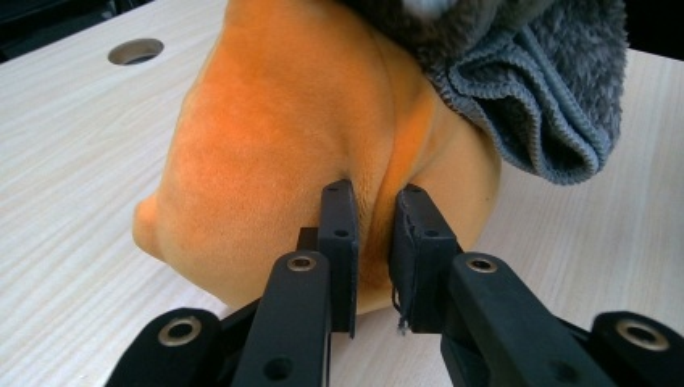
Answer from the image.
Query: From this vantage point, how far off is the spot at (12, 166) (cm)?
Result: 23 centimeters
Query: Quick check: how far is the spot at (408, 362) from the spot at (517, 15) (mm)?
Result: 136 millimeters
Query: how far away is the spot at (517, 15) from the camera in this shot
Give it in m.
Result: 0.10 meters
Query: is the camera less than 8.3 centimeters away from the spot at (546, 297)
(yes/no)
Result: no
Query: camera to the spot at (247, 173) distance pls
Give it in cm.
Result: 10 centimeters
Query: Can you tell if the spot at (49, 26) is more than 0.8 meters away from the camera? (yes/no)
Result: yes
